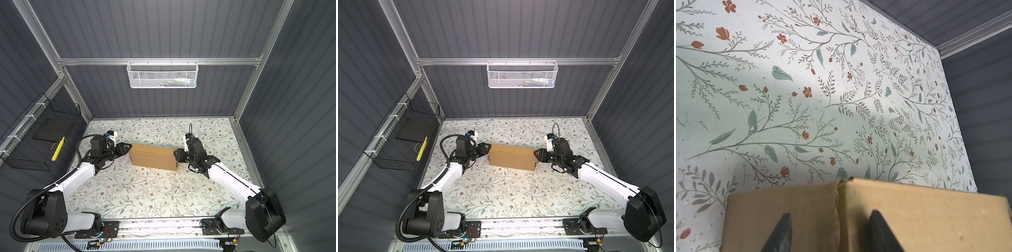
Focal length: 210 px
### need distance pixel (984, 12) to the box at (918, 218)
76.4 cm

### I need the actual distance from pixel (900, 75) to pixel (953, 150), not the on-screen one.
27.4 cm

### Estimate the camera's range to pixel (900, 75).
51.2 cm

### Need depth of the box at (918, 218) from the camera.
12.3 cm

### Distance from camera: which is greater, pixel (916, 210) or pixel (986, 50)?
Pixel (986, 50)

